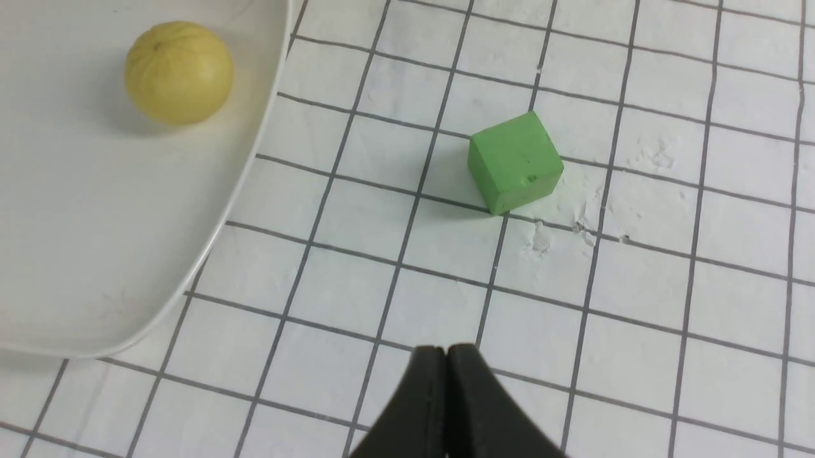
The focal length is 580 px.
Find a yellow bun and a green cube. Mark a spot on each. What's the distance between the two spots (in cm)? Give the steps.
Yellow bun: pixel (179, 72), depth: about 28.8 cm
Green cube: pixel (514, 163), depth: about 28.0 cm
Difference in the image plane: about 17.1 cm
Depth difference = 28.8 - 28.0 = 0.8 cm
Straight-line distance = sqrt(difference in the image plane^2 + depth difference^2) = sqrt(17.1^2 + 0.8^2) = 17.1 cm
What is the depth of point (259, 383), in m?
0.286
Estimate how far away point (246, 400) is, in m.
0.284
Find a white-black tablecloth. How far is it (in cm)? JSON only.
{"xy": [668, 317], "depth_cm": 29.1}
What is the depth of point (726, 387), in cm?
27.9
